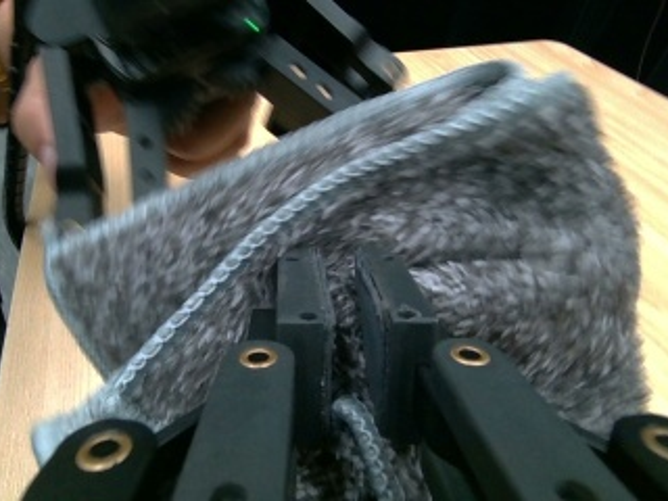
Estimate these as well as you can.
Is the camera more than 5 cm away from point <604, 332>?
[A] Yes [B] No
[A]
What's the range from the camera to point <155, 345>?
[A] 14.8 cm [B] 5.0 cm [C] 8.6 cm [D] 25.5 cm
[C]
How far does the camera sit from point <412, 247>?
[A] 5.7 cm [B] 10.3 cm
[B]
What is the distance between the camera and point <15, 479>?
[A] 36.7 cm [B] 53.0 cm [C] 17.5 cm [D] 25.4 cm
[C]
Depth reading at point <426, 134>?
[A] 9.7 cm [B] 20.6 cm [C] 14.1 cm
[A]
